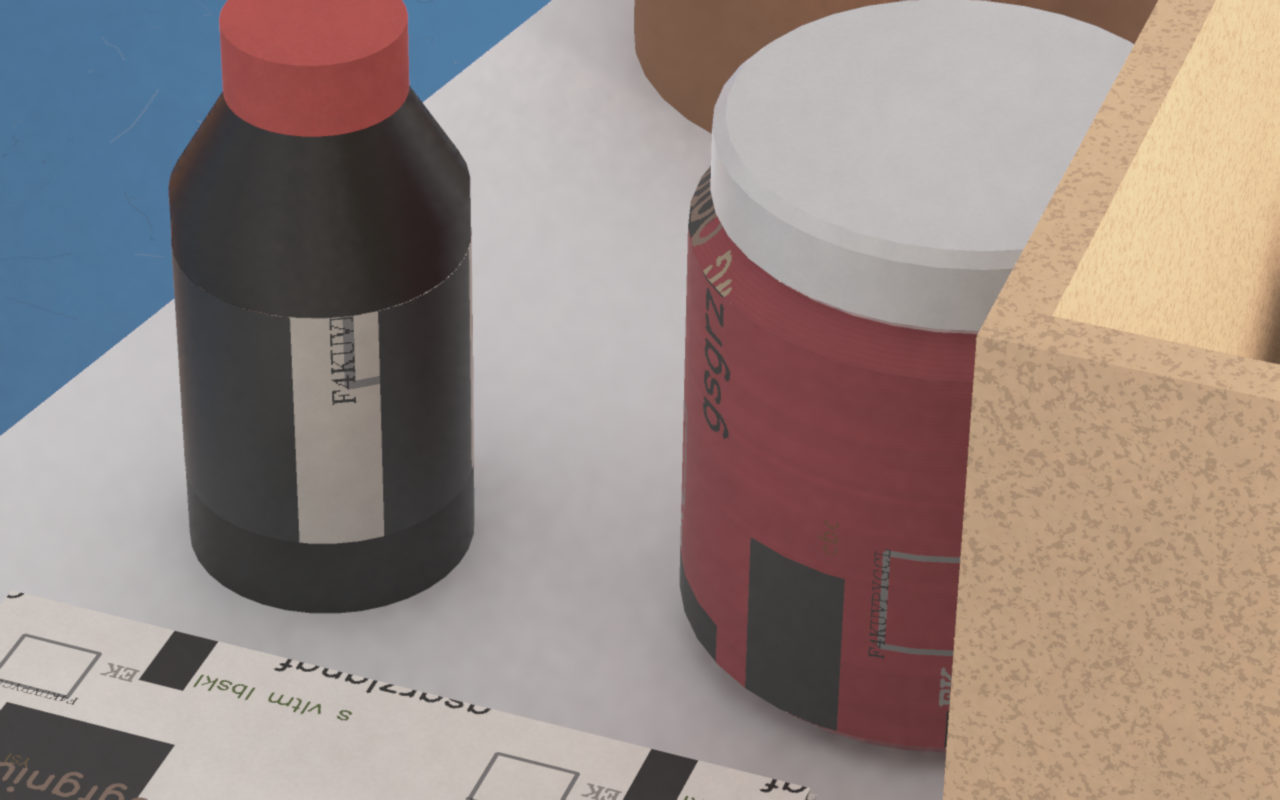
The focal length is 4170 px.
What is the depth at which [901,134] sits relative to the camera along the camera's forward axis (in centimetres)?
64.6

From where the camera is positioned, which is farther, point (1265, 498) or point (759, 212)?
point (759, 212)

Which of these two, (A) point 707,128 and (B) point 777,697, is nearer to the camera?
(B) point 777,697

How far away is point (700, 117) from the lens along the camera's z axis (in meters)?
0.831

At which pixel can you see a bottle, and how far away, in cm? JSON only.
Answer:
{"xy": [324, 315], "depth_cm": 66.9}

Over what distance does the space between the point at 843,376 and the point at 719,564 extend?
5.4cm

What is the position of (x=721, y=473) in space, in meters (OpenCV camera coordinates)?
(0.013, 0.012, 0.663)

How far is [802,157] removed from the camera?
0.640 meters

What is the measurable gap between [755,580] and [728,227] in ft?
0.195

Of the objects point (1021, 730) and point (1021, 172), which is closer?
point (1021, 730)

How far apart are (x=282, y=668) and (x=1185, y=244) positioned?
24.3 cm

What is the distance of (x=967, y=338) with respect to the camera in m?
0.628

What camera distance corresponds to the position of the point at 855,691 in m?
0.665

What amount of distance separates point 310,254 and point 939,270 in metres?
0.106

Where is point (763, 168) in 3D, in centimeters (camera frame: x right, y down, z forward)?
(1.9, -3.5, 63.7)

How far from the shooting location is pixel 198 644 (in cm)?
66.2

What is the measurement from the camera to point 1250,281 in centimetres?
50.4

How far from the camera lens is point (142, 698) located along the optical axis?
25.63 inches
